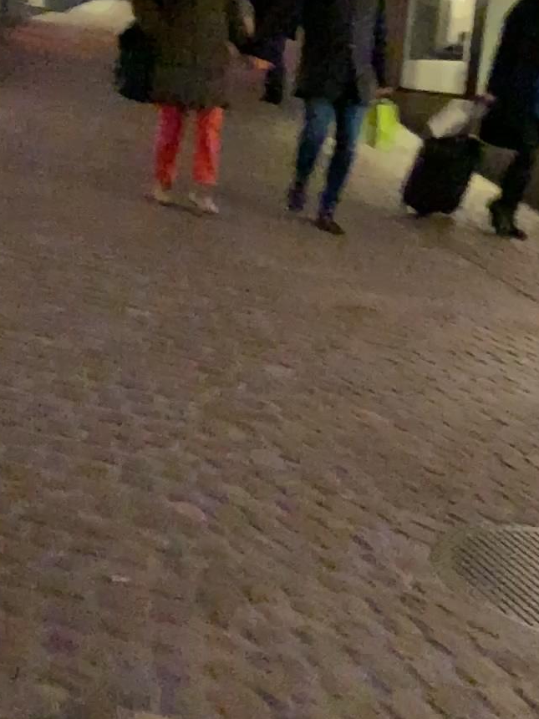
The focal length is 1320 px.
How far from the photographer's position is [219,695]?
2.39 meters

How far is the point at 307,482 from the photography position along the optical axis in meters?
3.53

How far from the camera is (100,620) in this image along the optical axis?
2587 mm

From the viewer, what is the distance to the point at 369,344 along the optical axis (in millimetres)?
4976

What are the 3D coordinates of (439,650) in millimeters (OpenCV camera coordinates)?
(352, 608, 2724)

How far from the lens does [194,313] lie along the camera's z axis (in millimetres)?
4956

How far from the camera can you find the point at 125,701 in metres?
2.31

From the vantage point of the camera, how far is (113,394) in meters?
3.92

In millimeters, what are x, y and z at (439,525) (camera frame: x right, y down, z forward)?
(439, 432, 3403)

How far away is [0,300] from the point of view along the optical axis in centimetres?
467

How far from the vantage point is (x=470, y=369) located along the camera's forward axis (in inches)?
193
